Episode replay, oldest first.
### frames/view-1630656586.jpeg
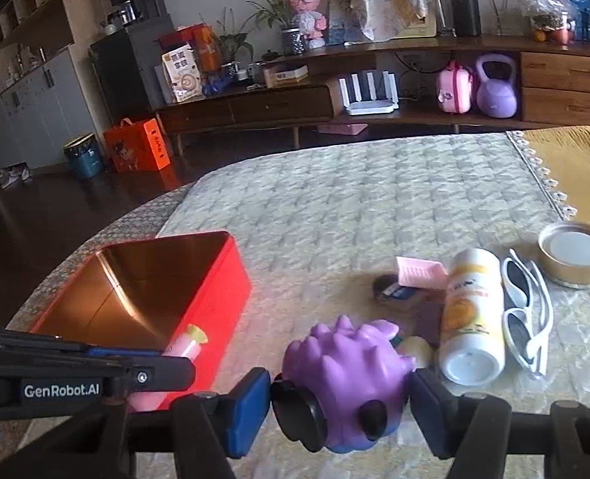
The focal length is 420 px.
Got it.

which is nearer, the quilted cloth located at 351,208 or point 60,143 The quilted cloth located at 351,208
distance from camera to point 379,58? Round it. 1.9 metres
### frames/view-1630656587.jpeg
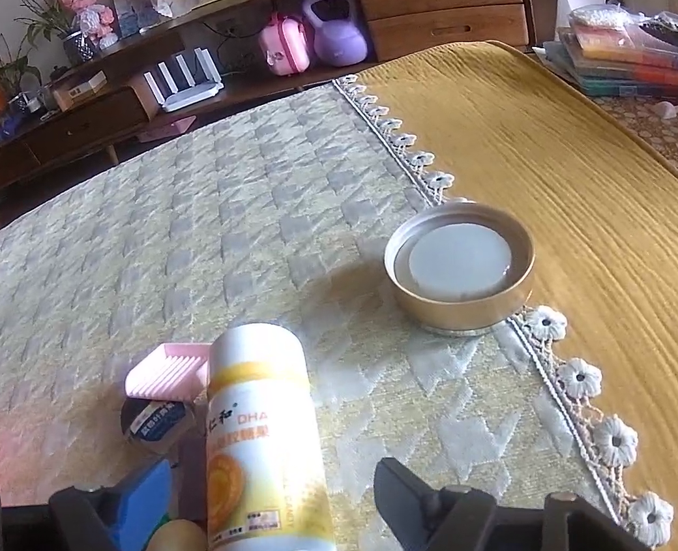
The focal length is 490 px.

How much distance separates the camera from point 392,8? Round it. 1.3 metres
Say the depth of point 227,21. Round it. 1.7 metres
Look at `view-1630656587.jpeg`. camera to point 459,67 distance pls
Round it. 0.5 metres
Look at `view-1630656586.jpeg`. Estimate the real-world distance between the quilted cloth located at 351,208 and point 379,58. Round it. 1.6 metres
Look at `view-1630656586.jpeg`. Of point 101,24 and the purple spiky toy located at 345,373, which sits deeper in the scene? Point 101,24
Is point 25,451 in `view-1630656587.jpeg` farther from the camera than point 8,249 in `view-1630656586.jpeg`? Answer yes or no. No
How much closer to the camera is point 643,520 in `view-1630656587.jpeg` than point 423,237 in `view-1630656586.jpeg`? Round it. 0.3 metres
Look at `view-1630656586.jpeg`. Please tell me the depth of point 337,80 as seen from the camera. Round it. 1.9 metres
